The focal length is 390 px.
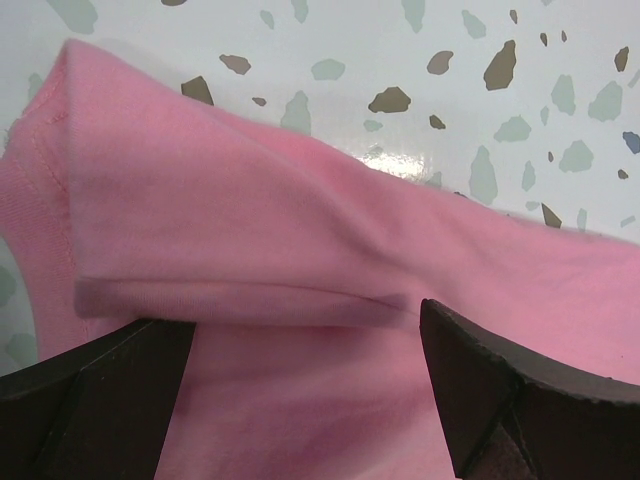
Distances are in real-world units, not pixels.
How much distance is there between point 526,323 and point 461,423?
0.365 feet

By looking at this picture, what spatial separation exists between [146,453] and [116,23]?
0.138 m

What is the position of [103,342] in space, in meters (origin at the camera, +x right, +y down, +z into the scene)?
(-0.057, 0.025, 0.098)

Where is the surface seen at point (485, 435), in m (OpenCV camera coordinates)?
(0.037, 0.045, 0.089)

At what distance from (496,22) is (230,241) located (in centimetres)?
15.2

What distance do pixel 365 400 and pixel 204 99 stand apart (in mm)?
140

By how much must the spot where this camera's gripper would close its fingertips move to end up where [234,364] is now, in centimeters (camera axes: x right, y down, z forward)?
(-2.8, 2.3, 0.5)

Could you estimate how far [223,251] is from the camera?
0.138 meters

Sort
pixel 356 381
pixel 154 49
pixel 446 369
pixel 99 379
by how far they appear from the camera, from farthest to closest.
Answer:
1. pixel 356 381
2. pixel 154 49
3. pixel 446 369
4. pixel 99 379

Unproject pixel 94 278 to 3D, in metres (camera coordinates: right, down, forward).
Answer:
(-0.076, 0.012, 0.126)

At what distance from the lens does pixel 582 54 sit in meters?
0.188

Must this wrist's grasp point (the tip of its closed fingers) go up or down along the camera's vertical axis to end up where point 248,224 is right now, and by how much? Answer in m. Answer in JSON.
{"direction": "up", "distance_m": 0.031}

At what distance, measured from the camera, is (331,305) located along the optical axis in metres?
0.157

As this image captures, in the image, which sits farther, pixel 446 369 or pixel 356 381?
pixel 356 381

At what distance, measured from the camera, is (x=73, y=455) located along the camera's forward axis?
0.077 metres

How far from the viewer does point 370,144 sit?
0.538 ft

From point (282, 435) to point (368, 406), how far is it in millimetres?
39

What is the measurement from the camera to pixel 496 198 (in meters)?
0.185

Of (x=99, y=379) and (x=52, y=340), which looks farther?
(x=52, y=340)

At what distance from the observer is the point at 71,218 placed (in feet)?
0.414

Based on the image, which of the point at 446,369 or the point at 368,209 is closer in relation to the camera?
the point at 446,369

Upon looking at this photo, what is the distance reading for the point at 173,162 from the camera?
0.130 metres

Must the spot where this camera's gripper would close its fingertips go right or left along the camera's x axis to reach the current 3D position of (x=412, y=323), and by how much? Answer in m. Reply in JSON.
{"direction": "right", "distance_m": 0.046}

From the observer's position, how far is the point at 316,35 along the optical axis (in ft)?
0.497

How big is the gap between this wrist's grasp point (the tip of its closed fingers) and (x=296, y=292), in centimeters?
0.7

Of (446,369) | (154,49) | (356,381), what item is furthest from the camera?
(356,381)

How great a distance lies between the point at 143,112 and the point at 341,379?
0.127m
